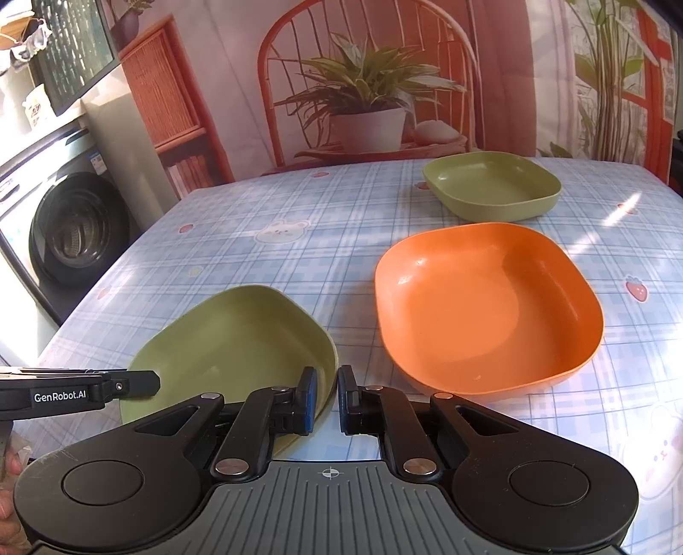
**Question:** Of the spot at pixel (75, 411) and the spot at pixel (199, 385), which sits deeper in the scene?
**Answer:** spot at pixel (199, 385)

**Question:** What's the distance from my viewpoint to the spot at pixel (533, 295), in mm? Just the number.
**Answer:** 203

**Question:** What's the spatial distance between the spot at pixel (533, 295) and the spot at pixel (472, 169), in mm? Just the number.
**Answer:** 223

